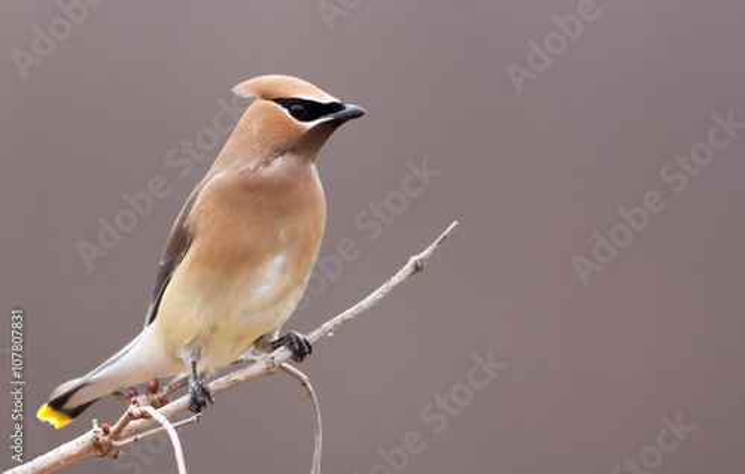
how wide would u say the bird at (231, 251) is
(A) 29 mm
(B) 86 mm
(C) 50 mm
C
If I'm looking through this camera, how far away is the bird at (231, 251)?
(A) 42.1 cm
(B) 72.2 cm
A
